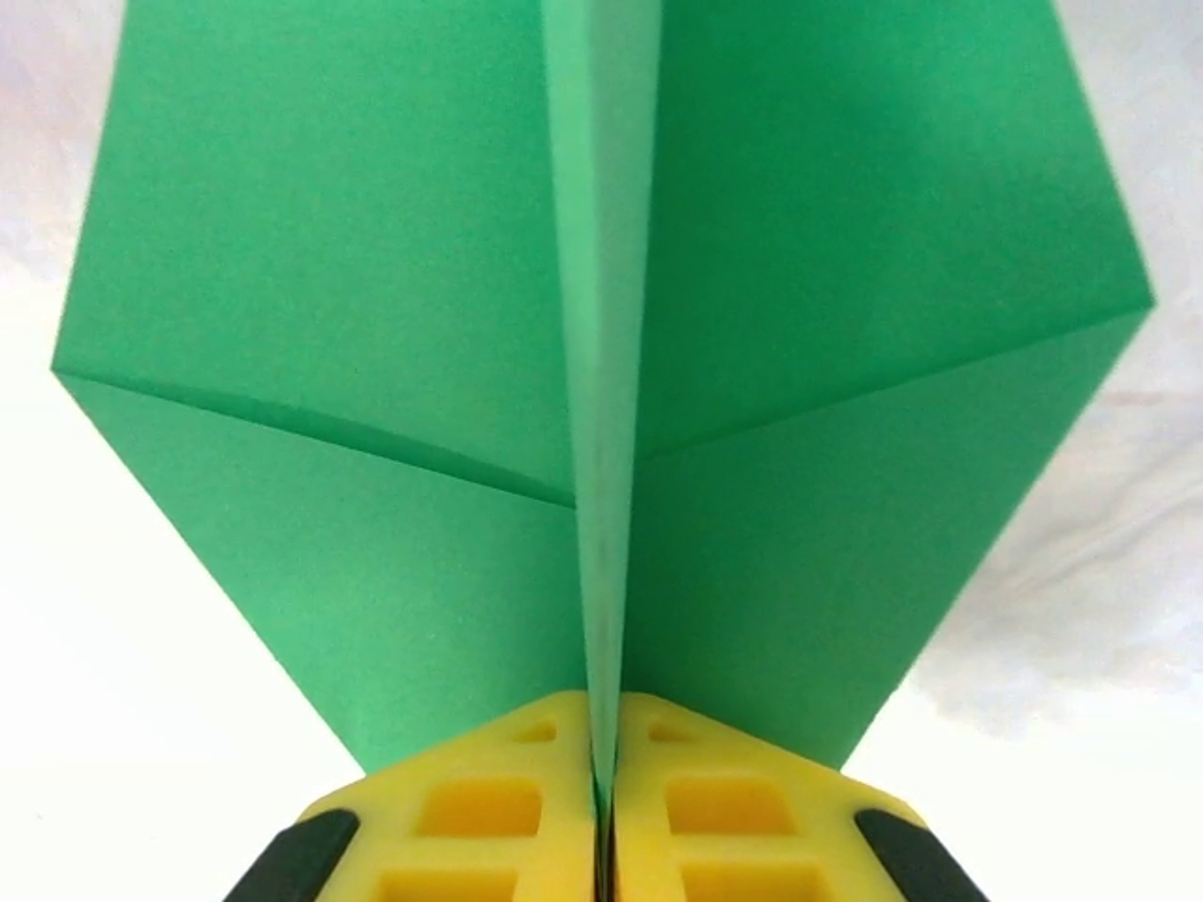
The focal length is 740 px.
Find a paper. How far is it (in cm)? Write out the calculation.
Pixel: (440, 273)
Edge pixels: (81, 402), (1083, 402)
Span in pixels = 1083 - 81 = 1002 px
True span ≈ 10.6 cm
Distance from the camera = focal length · true span / span in pixels = 740 · 10.6 / 1002 = 7.8 cm
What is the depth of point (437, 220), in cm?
7.4
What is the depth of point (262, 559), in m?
0.08
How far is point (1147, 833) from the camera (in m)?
0.10
